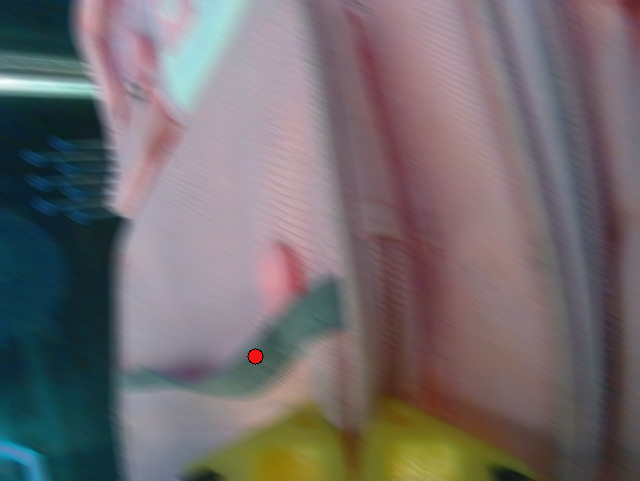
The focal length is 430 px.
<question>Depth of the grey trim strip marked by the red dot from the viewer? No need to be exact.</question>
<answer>10 centimetres.</answer>
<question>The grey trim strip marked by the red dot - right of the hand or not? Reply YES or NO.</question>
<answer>NO.</answer>
